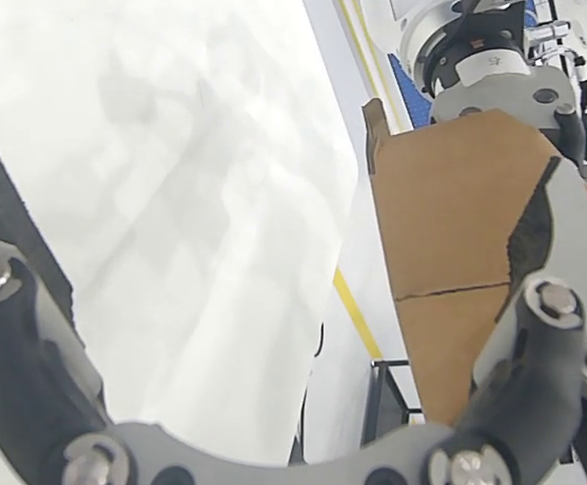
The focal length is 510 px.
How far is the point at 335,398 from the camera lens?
2085 mm

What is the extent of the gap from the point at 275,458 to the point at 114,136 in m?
0.306

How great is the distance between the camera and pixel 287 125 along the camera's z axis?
0.567m

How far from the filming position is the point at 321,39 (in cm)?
255.7

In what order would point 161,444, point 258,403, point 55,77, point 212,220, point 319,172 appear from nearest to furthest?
point 161,444 → point 55,77 → point 212,220 → point 258,403 → point 319,172

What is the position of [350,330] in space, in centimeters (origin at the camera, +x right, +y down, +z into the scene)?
(24.4, 37.0, 228.8)

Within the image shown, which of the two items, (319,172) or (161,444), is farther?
(319,172)

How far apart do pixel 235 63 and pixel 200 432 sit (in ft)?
1.033

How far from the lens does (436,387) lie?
203 millimetres

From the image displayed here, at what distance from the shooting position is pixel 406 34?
0.311 meters

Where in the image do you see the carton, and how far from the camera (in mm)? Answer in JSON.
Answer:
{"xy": [444, 228], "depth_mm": 189}

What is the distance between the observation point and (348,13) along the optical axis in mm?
2991

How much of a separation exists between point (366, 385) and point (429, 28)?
86.93 inches

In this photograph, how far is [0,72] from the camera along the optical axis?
242 millimetres

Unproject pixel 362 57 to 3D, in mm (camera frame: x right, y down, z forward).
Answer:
(449, -1189, 3138)

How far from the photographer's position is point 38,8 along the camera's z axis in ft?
0.865

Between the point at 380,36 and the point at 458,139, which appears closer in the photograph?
the point at 458,139

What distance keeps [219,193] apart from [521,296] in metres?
0.355
